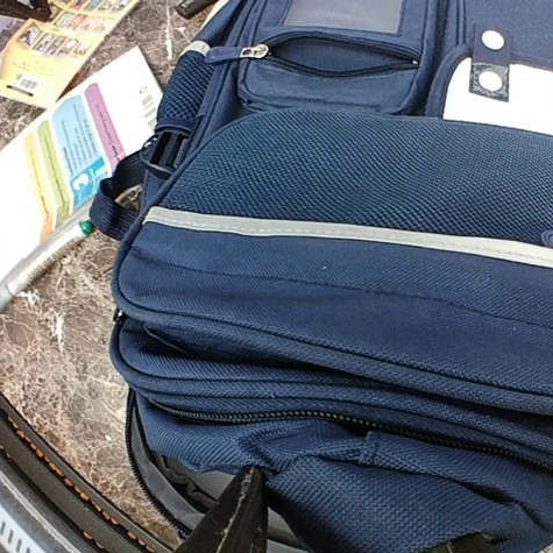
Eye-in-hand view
**The booklet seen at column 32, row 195 would vanish from the frame earliest under a pan in which direction, right or left?**
right

**Which side, left or right, should the arm veer to avoid clipping the bag seen at column 411, row 270?**
left

